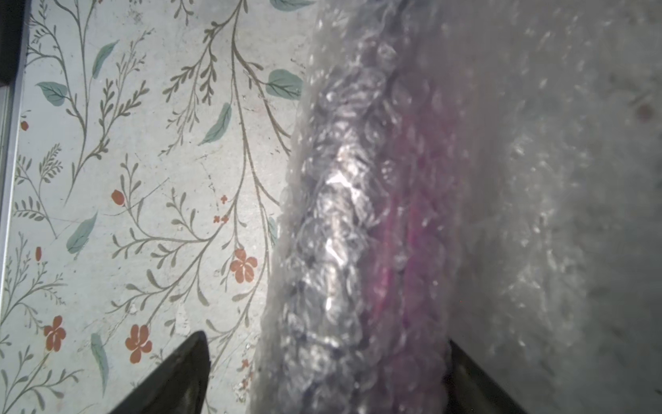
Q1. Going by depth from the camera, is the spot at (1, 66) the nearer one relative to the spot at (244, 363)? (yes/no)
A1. No

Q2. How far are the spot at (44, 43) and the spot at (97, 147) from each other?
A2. My estimate is 9.9 cm.

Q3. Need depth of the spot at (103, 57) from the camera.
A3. Looks like 16.6 cm.

